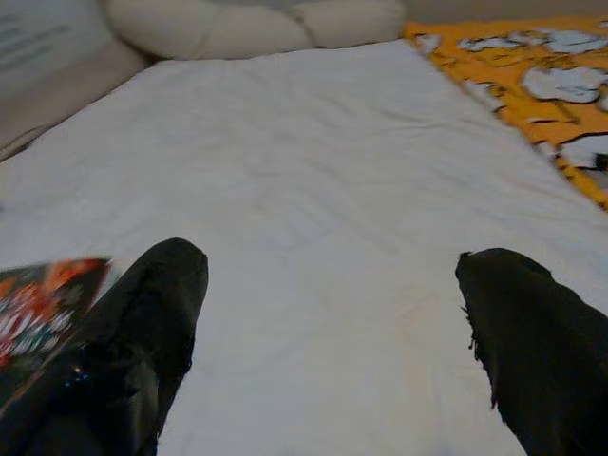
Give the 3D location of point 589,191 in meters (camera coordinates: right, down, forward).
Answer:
(0.296, -0.036, 0.396)

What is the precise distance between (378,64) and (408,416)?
2.527 feet

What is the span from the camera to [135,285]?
7.4cm

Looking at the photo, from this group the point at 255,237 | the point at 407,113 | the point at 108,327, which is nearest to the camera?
the point at 108,327

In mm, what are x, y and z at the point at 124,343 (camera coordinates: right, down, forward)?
(-29, 19, 62)

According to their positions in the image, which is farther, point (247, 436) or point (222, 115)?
point (222, 115)

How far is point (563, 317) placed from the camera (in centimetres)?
6.8

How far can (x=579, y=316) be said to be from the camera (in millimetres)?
67

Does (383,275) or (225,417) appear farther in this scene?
(383,275)

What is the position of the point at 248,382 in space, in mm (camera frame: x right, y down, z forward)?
(-37, 106, 263)

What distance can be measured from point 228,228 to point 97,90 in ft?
2.082

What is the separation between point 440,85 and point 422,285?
0.510m

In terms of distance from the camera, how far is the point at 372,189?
1.457 ft

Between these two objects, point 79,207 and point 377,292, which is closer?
point 377,292

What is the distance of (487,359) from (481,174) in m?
0.408

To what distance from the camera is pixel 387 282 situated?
1.071 ft

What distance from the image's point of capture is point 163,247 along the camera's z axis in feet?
0.304

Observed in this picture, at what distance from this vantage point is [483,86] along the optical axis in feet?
2.157

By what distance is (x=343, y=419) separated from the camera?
23.9 cm

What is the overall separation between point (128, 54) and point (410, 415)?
3.445 feet

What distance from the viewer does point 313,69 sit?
83.9 cm

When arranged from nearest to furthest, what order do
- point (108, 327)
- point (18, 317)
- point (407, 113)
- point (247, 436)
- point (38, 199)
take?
1. point (108, 327)
2. point (247, 436)
3. point (18, 317)
4. point (38, 199)
5. point (407, 113)

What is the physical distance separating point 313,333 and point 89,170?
1.408ft
